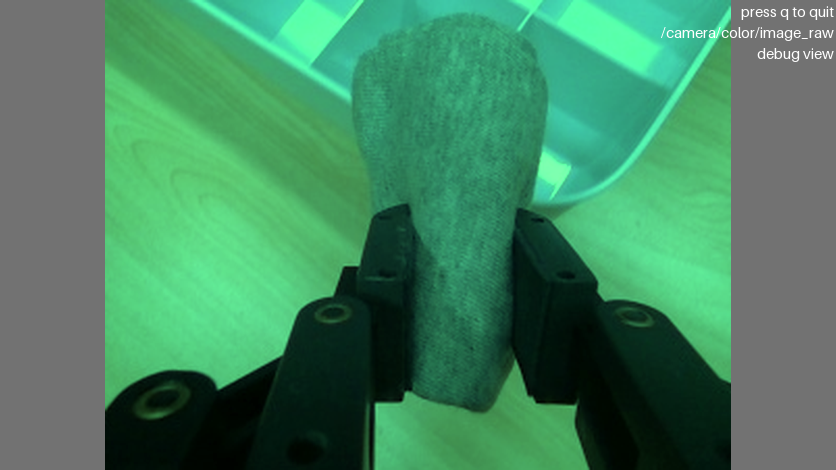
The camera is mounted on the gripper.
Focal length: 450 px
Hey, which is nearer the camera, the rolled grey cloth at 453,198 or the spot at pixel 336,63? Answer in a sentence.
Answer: The rolled grey cloth at 453,198 is nearer.
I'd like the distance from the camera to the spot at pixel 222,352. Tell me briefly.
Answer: Estimated at 8.8 inches.
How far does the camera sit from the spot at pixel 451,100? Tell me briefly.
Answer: 3.4 inches.
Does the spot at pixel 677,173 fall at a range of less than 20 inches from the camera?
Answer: yes
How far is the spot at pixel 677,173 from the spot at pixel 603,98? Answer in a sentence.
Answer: The distance is about 2.5 inches.
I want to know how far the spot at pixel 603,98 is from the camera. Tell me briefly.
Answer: Close to 7.5 inches.
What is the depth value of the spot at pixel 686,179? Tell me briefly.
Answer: Around 8.7 inches.
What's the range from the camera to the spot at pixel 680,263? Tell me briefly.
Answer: Roughly 8.4 inches from the viewpoint.
